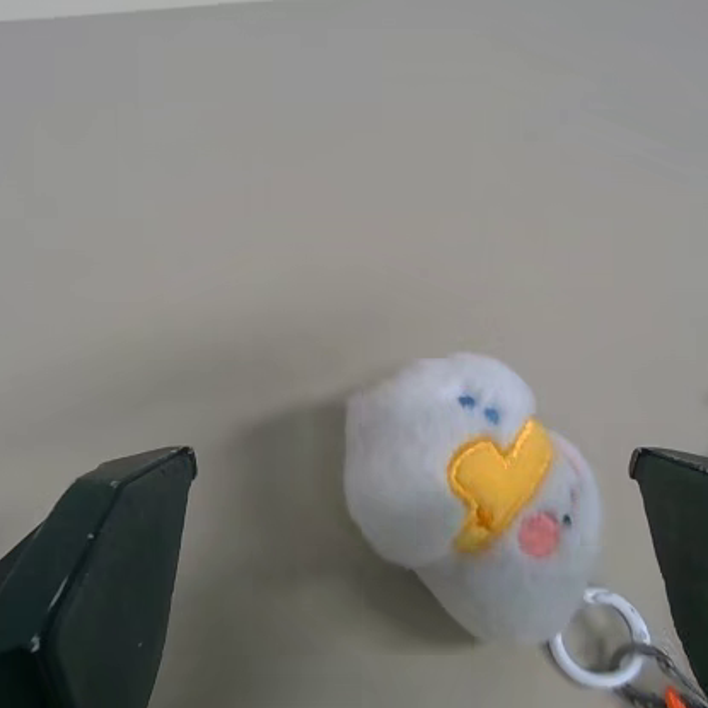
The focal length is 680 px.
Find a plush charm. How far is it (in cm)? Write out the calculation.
Position in the image: (470, 495)
Opposite edges: (385, 383), (569, 620)
Apparent span = √((569 - 385)² + (620 - 383)²) = 300 px
Real span ≈ 6.5 cm
Distance from the camera = focal length · real span / apparent span = 680 · 6.5 / 300 = 14.7 cm
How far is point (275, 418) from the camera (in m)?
0.18
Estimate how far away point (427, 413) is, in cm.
14.1
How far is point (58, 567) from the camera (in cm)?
6.6
